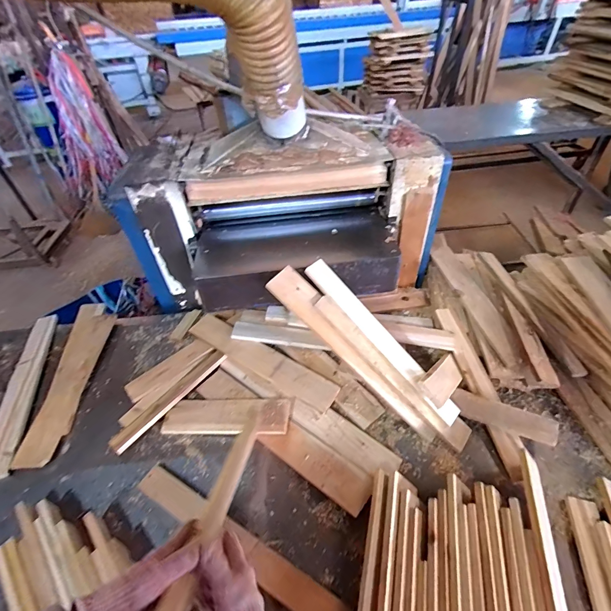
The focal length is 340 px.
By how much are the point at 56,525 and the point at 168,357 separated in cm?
43.4

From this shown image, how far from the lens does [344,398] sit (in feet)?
2.764

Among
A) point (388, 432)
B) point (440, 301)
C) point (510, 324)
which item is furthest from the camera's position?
point (440, 301)

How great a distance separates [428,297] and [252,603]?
0.906 m

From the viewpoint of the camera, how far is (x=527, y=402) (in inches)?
32.64

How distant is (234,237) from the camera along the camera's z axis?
991 mm

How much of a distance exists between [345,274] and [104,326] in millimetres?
777

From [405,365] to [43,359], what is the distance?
3.405ft

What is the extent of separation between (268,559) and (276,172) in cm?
83.3

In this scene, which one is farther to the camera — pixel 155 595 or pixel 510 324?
pixel 510 324

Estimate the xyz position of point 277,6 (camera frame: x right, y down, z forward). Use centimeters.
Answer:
(-4.4, -47.6, 53.9)

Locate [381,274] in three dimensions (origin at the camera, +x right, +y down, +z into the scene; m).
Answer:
(0.198, -0.081, 0.876)

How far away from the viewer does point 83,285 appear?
2.365 m

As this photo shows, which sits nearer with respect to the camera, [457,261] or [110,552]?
[110,552]

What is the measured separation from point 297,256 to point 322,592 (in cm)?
70.6

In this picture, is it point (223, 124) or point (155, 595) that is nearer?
point (155, 595)

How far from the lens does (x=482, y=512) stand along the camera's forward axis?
2.024 ft

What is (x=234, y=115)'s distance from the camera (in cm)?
92.6

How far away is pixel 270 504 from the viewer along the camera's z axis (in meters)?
0.700

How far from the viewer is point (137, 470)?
76.6cm

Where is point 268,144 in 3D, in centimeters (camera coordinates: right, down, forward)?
(-9.1, -39.6, 83.3)

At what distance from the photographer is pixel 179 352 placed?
972mm

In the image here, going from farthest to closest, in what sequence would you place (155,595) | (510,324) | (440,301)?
(440,301), (510,324), (155,595)
